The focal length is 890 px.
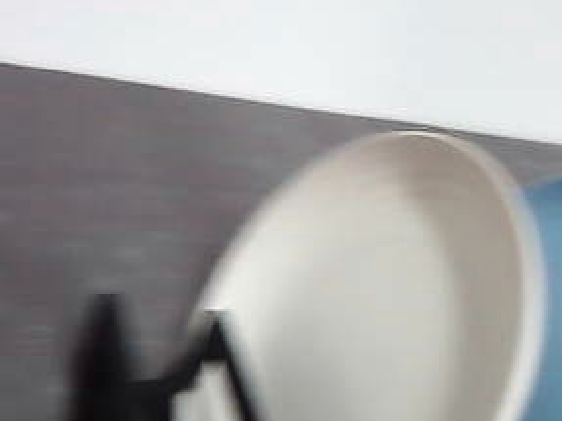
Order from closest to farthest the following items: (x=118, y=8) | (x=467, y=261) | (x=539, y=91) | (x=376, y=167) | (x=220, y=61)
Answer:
(x=467, y=261) → (x=376, y=167) → (x=118, y=8) → (x=220, y=61) → (x=539, y=91)

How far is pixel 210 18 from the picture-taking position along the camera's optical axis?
0.75m

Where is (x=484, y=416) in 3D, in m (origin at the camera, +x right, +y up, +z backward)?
(0.077, -0.078, -0.327)

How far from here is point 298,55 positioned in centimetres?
79.7

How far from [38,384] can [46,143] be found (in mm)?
243

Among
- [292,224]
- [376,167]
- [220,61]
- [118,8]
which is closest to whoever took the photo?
[376,167]

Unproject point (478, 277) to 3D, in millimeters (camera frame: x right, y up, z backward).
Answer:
(84, -28, -371)

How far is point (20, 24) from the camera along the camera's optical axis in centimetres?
71.0

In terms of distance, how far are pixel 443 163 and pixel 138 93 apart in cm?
42.4

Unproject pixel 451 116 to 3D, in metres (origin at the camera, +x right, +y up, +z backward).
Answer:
(0.169, 0.093, -0.886)

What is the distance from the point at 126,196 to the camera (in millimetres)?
634

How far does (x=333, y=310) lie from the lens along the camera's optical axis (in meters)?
0.43

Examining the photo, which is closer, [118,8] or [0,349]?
[0,349]

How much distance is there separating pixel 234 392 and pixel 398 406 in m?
0.07

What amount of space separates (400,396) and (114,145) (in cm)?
37.2

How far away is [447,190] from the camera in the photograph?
398 mm

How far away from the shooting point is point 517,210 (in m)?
0.35

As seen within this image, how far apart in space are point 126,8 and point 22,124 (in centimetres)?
12.8

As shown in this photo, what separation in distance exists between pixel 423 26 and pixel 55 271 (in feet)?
1.40

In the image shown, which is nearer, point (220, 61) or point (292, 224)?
point (292, 224)

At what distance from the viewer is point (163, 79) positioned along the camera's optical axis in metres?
0.77

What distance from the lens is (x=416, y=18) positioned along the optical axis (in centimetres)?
80.5

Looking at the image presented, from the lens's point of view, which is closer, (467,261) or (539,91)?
(467,261)
